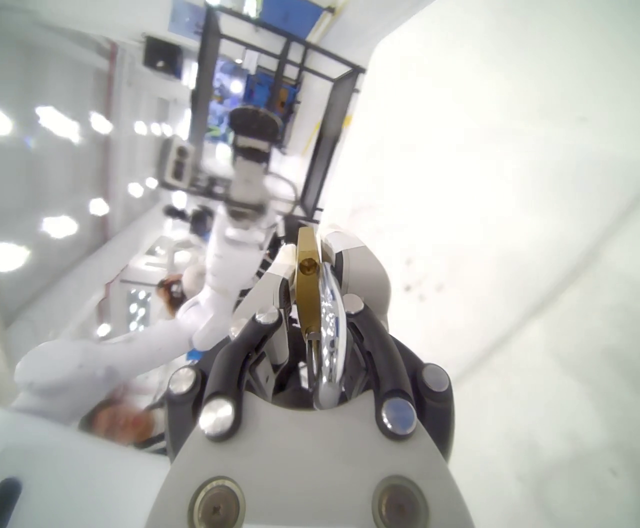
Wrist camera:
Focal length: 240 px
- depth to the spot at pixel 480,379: 20 centimetres
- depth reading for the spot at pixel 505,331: 19 centimetres
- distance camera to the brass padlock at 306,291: 10 centimetres
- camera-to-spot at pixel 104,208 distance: 440 centimetres
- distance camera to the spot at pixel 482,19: 25 centimetres
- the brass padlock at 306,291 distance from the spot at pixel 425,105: 36 centimetres
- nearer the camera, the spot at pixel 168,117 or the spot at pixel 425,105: the spot at pixel 425,105
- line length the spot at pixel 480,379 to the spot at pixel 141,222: 642 centimetres
